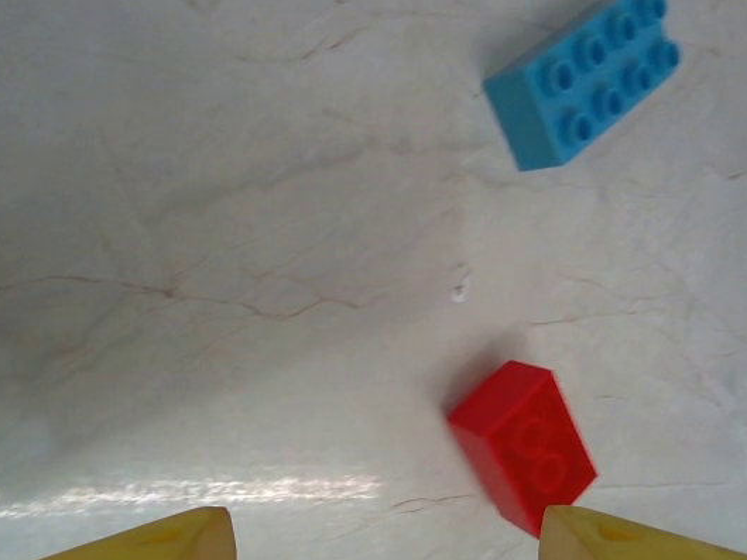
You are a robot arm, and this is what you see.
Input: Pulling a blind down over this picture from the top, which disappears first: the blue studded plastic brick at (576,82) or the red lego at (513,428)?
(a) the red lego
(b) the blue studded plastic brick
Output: (b)
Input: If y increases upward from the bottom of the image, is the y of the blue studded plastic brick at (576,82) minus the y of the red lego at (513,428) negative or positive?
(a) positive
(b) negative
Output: (a)
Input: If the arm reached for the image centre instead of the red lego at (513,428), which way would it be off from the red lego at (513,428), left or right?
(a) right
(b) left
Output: (b)
